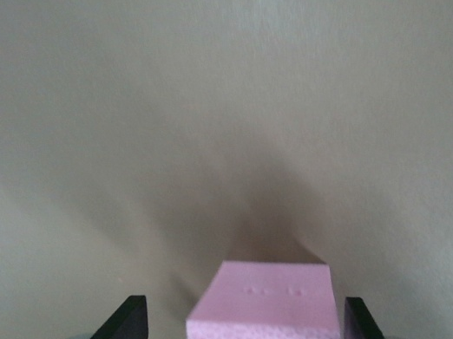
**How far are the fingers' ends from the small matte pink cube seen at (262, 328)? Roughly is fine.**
4 cm

